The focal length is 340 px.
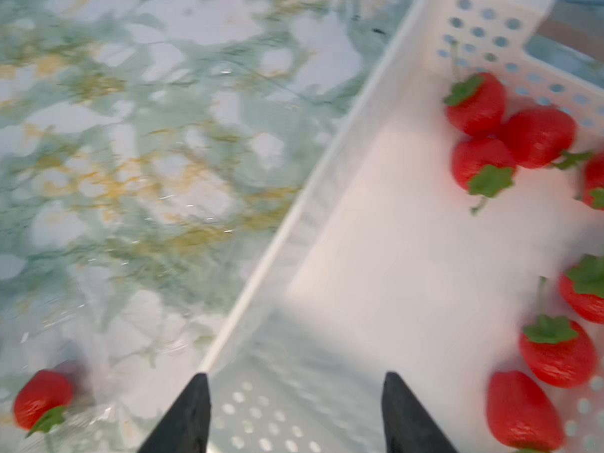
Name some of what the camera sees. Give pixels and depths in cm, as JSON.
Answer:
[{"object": "white basket", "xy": [385, 229], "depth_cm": 26.1}]

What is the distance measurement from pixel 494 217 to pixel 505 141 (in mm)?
51

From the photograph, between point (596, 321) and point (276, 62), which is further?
point (276, 62)

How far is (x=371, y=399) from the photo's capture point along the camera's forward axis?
25.3 cm

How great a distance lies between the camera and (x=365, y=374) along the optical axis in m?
0.255

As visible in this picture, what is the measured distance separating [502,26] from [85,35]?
1.191 ft

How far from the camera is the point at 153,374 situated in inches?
10.86

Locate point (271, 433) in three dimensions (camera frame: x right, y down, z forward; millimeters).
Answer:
(-21, 124, 225)

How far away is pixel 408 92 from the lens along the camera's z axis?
0.268m

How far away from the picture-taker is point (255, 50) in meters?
0.289

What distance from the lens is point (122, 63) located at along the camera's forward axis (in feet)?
1.003

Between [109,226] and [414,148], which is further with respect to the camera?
[109,226]

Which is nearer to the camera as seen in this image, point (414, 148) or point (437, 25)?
point (437, 25)

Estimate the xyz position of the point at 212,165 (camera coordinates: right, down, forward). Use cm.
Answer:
(-7.8, -5.1, 28.4)

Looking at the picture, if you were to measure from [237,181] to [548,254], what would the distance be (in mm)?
235

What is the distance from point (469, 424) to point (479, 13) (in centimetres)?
24.9

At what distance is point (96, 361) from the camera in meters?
0.283

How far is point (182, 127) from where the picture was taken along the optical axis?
0.291 meters
